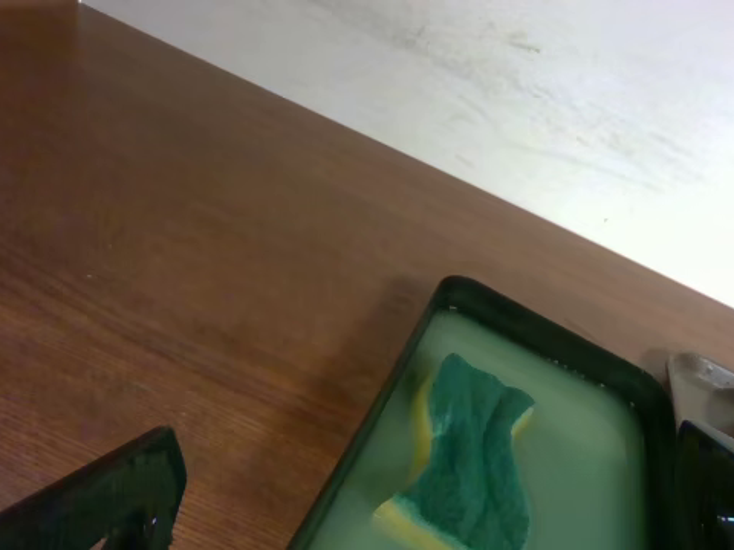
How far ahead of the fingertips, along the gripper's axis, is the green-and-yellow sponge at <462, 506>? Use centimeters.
It's 9.7 centimeters.
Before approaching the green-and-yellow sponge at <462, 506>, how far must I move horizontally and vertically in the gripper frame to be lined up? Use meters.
Move 0.016 meters to the right and 0.135 meters down.
